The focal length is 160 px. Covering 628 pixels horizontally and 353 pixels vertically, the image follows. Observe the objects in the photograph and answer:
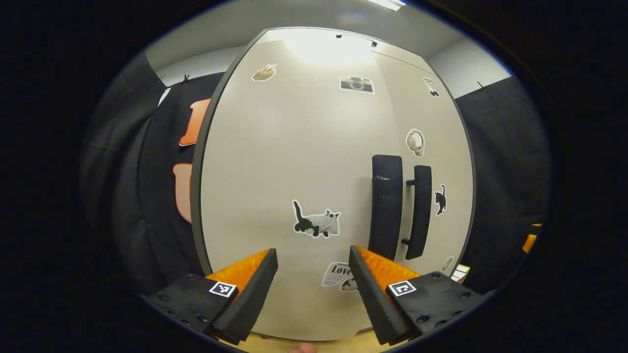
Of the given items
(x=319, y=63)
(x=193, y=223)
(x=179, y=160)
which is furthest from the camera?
(x=179, y=160)

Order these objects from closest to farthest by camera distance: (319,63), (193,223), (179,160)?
(193,223) → (319,63) → (179,160)

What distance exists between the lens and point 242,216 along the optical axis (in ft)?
0.531

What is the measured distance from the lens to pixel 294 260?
0.522 feet

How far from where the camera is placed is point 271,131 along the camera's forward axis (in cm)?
17.5

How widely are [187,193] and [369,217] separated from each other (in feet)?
2.394

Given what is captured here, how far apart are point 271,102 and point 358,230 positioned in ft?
0.698

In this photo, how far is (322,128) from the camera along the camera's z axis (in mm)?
179

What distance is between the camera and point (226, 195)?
0.164m

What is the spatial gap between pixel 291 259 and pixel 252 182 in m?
0.110

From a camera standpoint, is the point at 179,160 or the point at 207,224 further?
the point at 179,160

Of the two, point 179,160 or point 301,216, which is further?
point 179,160

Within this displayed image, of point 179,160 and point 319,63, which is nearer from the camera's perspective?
point 319,63

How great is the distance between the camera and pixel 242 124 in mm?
175

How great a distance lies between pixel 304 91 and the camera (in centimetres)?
18.5

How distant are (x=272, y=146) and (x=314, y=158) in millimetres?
51

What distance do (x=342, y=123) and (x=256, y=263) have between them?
19.2 cm

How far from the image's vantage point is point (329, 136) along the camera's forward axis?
0.178 metres

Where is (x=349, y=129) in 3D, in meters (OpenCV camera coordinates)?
(0.044, -0.070, 0.181)

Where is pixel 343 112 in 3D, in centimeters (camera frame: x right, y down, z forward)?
(4.0, -10.0, 18.4)

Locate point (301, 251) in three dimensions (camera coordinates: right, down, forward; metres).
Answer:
(-0.013, 0.092, 0.161)

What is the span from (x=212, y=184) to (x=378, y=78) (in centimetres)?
31.3

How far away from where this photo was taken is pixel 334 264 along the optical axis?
0.161 m
